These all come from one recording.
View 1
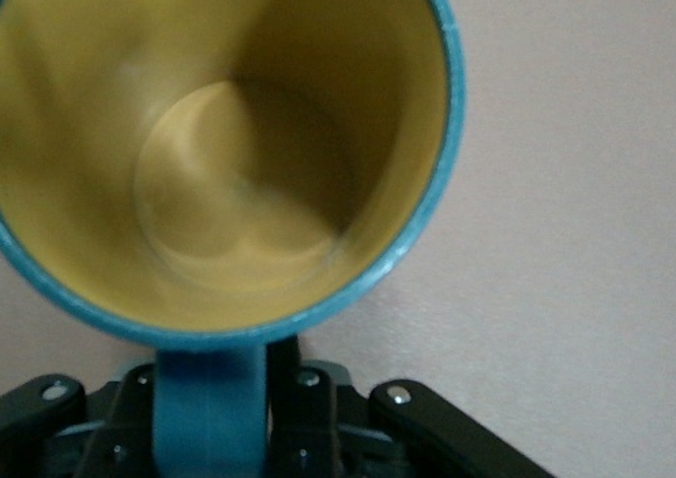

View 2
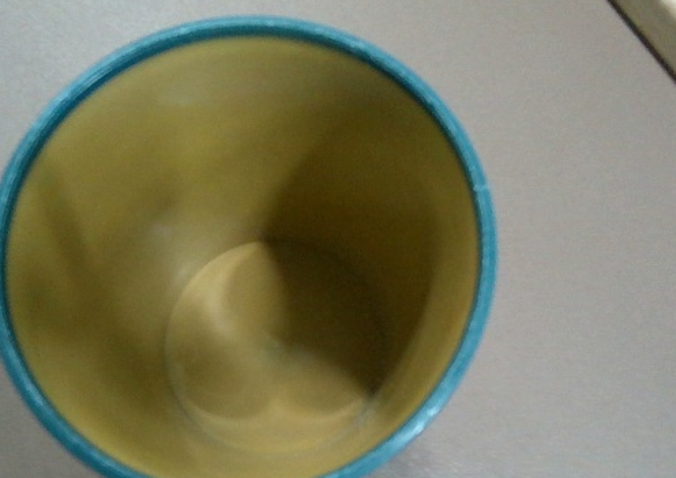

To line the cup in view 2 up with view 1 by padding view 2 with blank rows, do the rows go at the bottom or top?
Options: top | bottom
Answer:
bottom
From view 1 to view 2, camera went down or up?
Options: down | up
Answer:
up
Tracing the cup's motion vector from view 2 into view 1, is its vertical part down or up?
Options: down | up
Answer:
up
